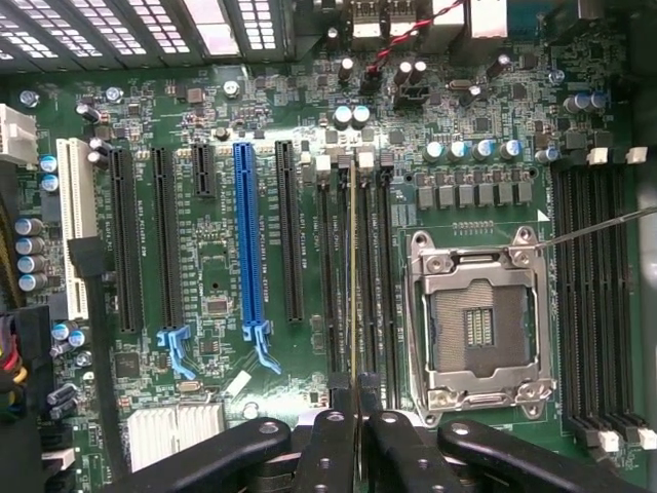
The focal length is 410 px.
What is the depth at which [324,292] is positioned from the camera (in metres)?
0.208

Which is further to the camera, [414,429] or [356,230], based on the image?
[356,230]

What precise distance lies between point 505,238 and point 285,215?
0.116 metres

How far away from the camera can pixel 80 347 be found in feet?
0.669

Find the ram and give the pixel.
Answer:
(351, 267)

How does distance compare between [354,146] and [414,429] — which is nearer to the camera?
[414,429]

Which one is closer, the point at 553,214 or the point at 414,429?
the point at 414,429

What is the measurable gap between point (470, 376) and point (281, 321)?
10.2 cm

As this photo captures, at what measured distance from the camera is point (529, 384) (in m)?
0.210

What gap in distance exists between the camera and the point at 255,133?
206 mm

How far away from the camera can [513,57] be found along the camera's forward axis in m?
0.213

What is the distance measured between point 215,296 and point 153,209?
0.176ft

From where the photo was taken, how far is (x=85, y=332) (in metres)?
0.199

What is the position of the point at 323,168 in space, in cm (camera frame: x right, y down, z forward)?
(-0.2, -3.8, 18.9)

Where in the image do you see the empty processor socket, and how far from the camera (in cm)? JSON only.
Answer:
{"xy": [482, 324], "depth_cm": 21.2}

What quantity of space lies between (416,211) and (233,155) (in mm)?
97

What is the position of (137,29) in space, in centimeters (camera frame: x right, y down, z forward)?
(-8.1, -9.4, 16.9)

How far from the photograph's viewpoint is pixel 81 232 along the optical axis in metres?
0.190

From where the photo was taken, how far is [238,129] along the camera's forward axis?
0.206 meters
